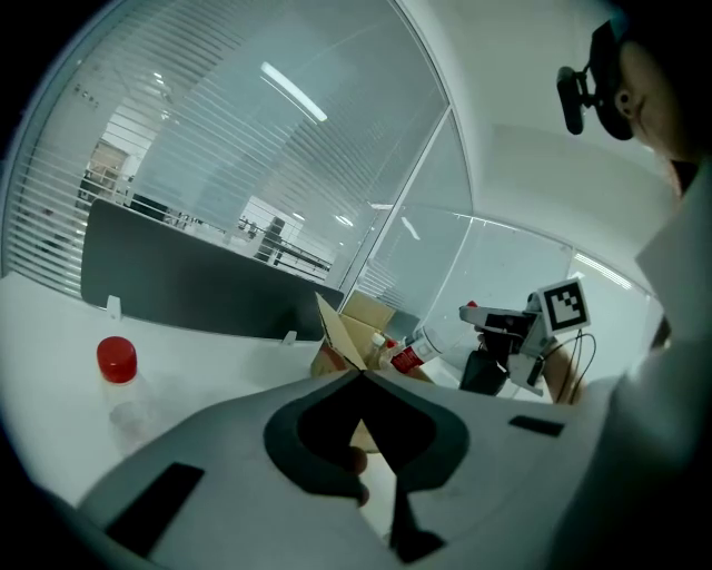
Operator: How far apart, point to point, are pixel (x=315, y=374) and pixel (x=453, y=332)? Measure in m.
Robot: about 0.401 metres
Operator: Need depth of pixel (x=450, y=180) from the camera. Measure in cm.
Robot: about 104.4 centimetres
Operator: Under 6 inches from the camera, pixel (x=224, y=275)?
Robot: no
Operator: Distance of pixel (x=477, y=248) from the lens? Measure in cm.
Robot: about 161.8 centimetres
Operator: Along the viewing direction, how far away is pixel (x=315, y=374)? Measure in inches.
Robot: about 18.1 inches
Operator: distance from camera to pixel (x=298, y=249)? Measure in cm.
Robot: about 56.2 centimetres
